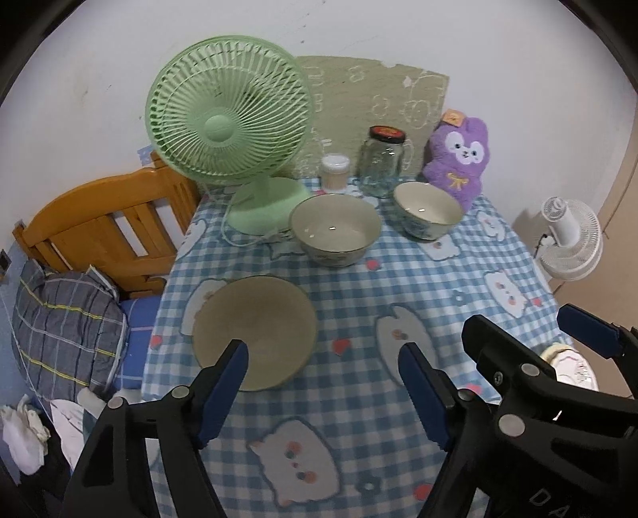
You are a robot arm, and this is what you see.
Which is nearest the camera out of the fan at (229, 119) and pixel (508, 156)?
fan at (229, 119)
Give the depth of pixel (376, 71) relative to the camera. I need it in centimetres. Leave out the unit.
33.8
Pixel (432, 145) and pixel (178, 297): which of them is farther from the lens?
pixel (432, 145)
